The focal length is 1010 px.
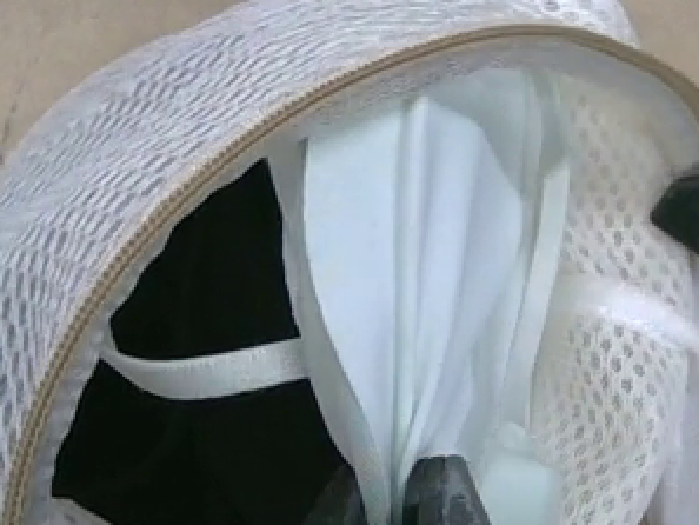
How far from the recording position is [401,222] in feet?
0.49

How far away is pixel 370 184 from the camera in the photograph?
0.487ft

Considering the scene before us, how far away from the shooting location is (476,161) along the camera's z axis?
0.16 m

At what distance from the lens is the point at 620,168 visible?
208 mm

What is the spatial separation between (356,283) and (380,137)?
0.90 inches

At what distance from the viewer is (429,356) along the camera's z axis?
14.5cm

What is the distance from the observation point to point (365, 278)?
14.4cm

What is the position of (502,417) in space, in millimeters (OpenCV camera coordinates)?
(26, 26, 165)

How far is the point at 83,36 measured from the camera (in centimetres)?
28.8

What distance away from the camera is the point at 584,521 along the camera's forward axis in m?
0.19

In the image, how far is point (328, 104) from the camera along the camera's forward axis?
0.491 ft

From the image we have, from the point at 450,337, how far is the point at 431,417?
13 millimetres

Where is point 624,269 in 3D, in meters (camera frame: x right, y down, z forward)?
(0.060, 0.002, 0.213)

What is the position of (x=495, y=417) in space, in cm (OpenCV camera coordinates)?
(2.4, 2.5, 16.3)

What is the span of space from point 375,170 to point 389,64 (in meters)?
0.02
